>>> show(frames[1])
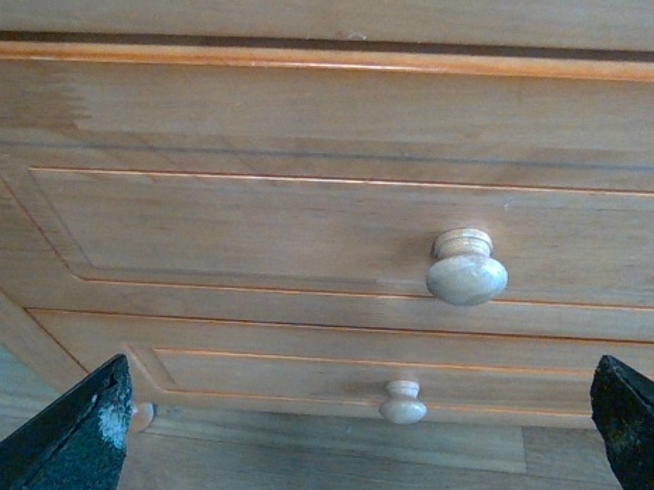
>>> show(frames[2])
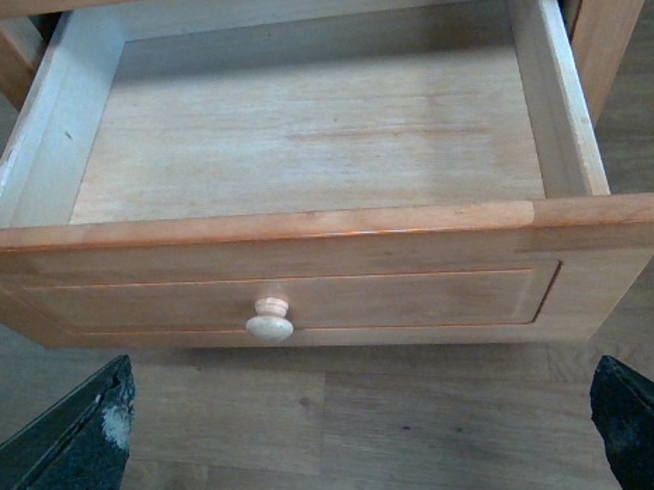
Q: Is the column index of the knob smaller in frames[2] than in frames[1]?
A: yes
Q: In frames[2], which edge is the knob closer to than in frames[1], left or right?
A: left
